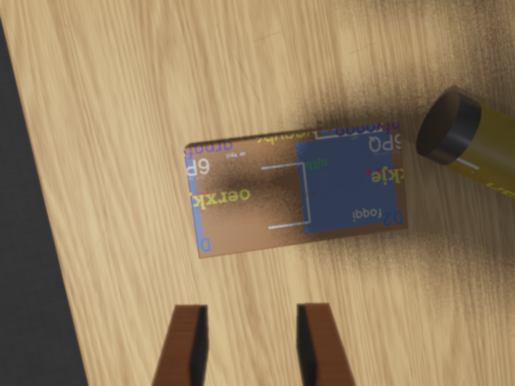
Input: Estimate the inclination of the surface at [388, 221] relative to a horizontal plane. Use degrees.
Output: 0
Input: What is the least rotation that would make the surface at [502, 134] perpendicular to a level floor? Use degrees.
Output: 74
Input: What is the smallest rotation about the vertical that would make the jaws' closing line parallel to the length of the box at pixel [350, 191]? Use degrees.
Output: 7
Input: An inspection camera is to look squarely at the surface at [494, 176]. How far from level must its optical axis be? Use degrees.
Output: 39
